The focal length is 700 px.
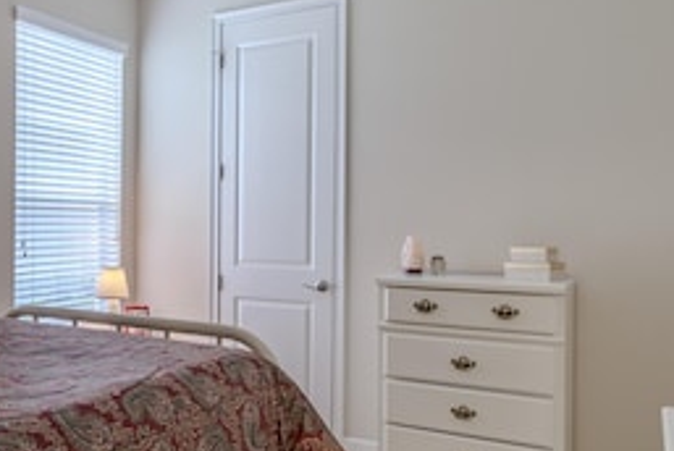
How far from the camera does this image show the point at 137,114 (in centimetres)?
421

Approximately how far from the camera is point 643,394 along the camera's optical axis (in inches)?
129

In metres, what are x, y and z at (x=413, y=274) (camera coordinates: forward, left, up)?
(3.35, -0.30, -0.22)

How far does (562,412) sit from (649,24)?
164 centimetres

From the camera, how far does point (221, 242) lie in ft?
13.2

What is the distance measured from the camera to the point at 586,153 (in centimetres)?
337

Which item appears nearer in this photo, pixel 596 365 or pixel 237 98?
pixel 596 365

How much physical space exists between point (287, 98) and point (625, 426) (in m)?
2.20

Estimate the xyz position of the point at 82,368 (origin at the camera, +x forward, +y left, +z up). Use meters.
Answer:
(1.84, 0.71, -0.40)

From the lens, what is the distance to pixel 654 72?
328 centimetres

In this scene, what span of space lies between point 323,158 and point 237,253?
2.40 feet

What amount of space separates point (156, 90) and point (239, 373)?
265 cm

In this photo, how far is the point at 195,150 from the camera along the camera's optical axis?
406 centimetres

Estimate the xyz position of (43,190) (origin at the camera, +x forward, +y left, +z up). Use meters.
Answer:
(3.47, 1.57, 0.19)

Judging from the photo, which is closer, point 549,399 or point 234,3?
point 549,399

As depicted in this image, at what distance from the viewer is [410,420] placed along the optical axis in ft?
10.5

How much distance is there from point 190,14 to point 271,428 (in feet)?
9.35

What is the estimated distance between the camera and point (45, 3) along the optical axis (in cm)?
348

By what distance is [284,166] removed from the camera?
387cm

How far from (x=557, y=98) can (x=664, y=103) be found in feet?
1.30

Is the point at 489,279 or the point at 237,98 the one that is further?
the point at 237,98
